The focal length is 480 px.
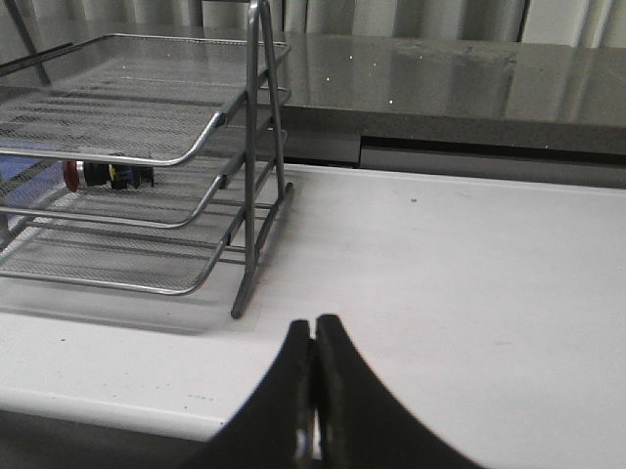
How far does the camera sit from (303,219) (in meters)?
0.61

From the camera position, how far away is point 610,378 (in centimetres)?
40.0

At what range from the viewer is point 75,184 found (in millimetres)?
454

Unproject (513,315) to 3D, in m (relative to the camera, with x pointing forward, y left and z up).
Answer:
(0.466, -0.195, -0.088)

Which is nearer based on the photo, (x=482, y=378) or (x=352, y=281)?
(x=482, y=378)

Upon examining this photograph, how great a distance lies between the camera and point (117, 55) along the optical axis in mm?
646

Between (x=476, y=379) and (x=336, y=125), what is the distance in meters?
0.43

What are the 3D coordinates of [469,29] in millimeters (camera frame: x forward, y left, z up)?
(1173, -387, 468)

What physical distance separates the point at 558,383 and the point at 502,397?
53 millimetres

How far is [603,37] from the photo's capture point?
1.13 m

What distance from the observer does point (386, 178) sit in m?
0.72

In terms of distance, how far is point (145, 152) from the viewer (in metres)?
0.39

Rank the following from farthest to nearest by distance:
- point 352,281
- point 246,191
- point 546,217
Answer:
point 546,217 → point 352,281 → point 246,191

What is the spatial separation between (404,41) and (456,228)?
2.309 feet

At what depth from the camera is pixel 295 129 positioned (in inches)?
28.78

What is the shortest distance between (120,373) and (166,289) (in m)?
0.07

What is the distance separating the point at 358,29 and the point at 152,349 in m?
1.05

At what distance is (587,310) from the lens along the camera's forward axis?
18.64 inches

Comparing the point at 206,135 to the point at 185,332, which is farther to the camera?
the point at 185,332

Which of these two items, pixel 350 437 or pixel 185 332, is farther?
pixel 185 332

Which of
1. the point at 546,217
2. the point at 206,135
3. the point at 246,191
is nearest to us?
the point at 206,135

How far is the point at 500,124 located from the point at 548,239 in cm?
18.3

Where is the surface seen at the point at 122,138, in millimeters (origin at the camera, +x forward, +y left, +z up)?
(422, 163, 74)
